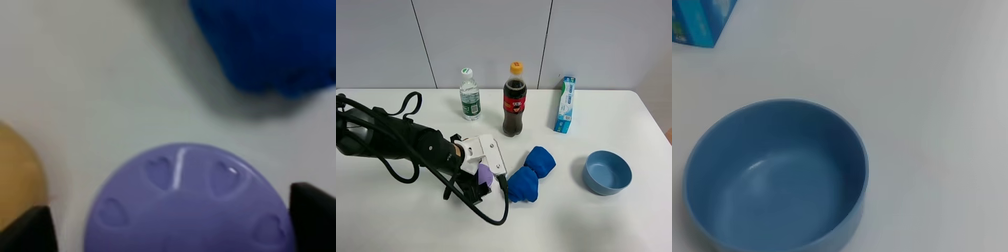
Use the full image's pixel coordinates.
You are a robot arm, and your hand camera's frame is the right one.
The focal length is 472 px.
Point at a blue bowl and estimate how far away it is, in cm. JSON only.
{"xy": [775, 186], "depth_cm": 39.8}
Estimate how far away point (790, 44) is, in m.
0.514
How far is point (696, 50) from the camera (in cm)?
50.1
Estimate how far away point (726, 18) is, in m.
0.529
